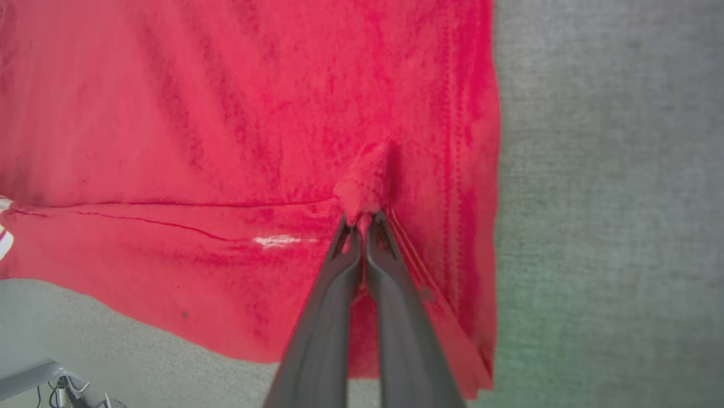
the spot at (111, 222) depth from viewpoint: 15.5 cm
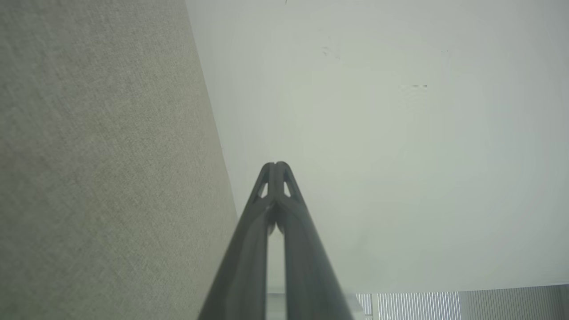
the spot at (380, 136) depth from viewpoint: 66.6 cm
